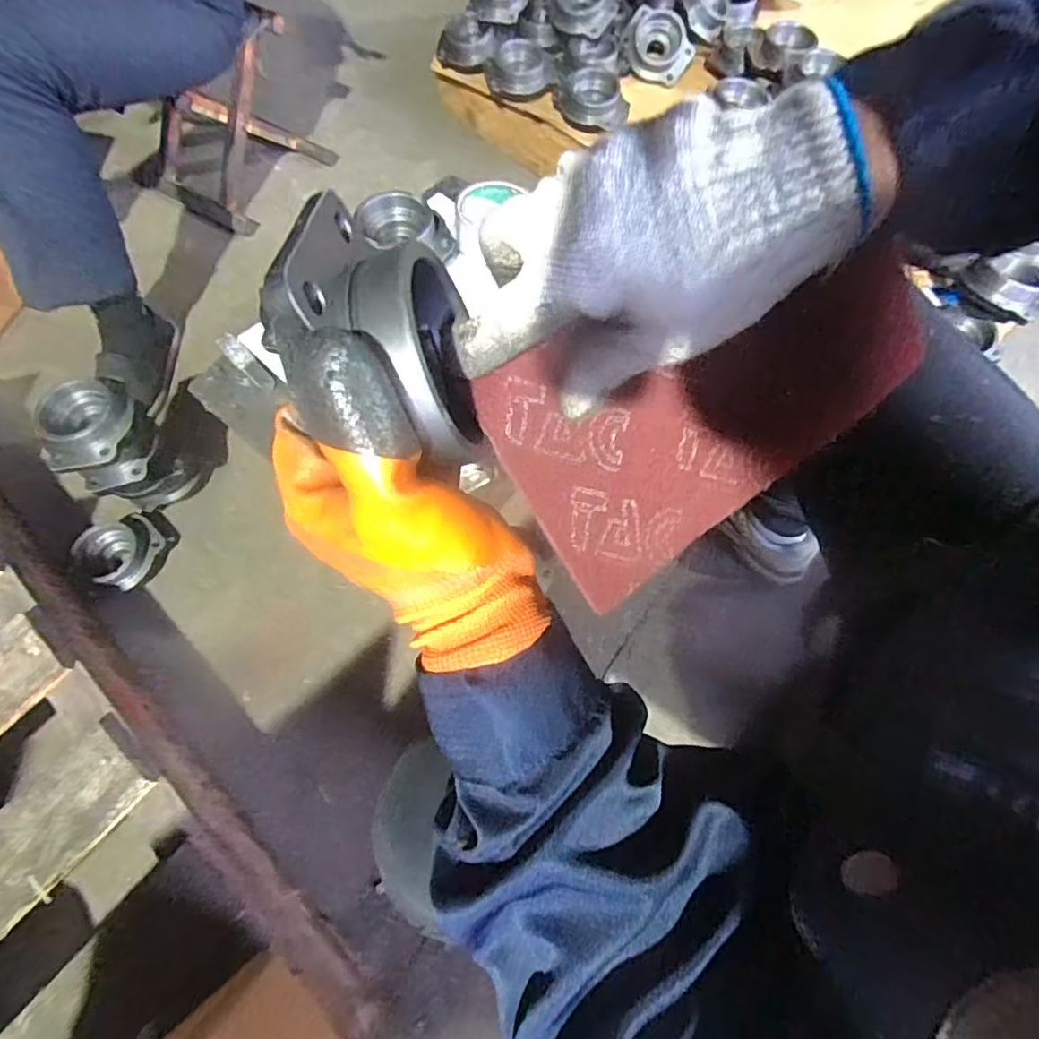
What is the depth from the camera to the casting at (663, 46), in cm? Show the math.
Edges: (658, 7), (659, 85)
Actual size across the line of sight: about 13.2 cm
Size in the image = sqrt((659 - 658)^2 + (85 - 7)^2) = 78 px
Focal length: about 600 px
Depth = focal length * actual size / size in the image = 600 * 13.2 / 78 = 101.5 cm
